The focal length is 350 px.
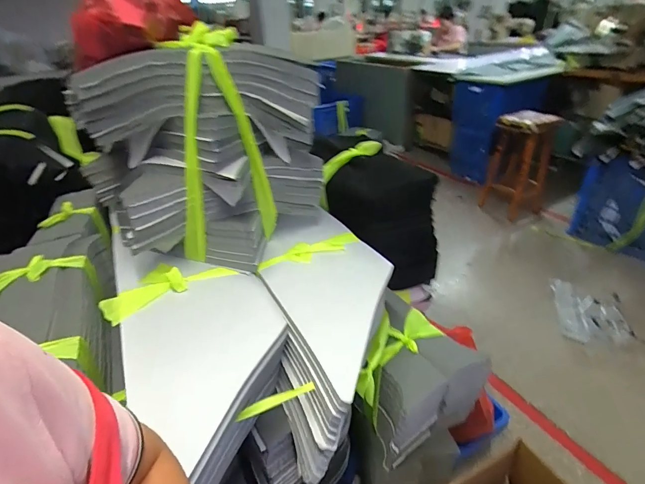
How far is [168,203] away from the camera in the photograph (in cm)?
64.8

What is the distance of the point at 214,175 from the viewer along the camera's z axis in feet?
2.07

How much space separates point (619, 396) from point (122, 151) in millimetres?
1717

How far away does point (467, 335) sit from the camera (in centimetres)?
101.2

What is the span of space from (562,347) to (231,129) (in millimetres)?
1474

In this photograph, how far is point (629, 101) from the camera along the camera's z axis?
2.04m

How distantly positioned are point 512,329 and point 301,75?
54.96 inches

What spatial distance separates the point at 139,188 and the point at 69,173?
57.9 centimetres

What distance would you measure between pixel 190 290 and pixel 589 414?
55.92 inches

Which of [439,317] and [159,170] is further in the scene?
[439,317]

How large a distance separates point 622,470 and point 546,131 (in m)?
1.60

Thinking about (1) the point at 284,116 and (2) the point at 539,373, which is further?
(2) the point at 539,373

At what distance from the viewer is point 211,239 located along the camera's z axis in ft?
2.39

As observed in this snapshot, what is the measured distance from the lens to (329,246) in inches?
30.69

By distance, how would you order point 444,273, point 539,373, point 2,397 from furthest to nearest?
point 444,273, point 539,373, point 2,397

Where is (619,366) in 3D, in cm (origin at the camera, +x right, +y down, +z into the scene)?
(107.1, 44.8, 126.3)

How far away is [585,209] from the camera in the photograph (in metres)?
1.91

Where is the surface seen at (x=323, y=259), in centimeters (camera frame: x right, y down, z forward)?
(0.3, 3.7, 76.3)

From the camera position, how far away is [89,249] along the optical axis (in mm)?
821

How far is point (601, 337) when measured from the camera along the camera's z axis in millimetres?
1350

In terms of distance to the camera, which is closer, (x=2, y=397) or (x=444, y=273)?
(x=2, y=397)

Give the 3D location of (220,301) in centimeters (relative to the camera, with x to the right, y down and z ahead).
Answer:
(-19.5, 11.3, 66.8)

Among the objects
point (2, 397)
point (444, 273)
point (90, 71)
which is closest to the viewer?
point (2, 397)
